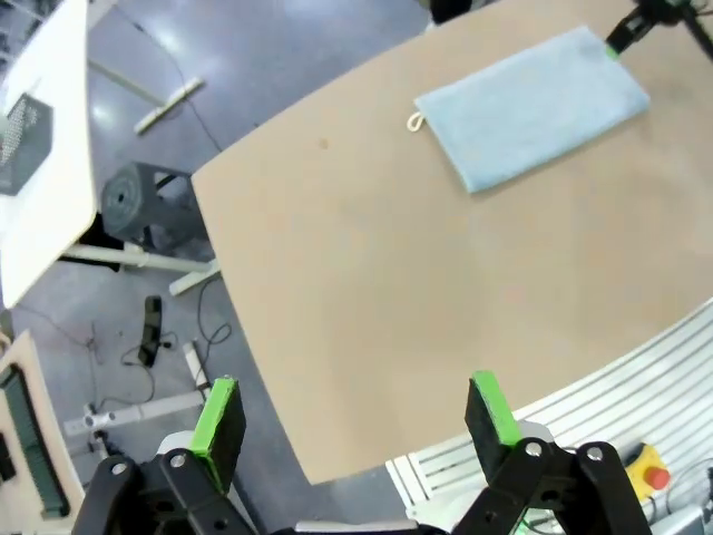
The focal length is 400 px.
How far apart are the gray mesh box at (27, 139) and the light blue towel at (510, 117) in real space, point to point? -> 1257 millimeters
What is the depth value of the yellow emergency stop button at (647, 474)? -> 490 millimeters
